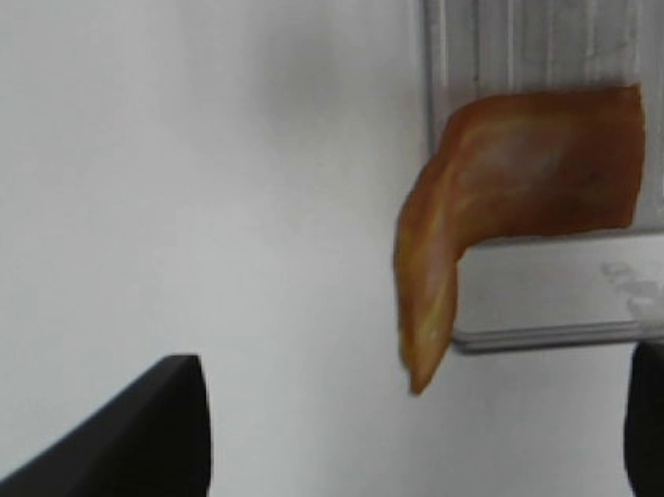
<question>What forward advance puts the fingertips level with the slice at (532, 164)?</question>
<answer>approx. 11.4cm</answer>
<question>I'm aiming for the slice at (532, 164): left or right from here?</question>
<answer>right</answer>
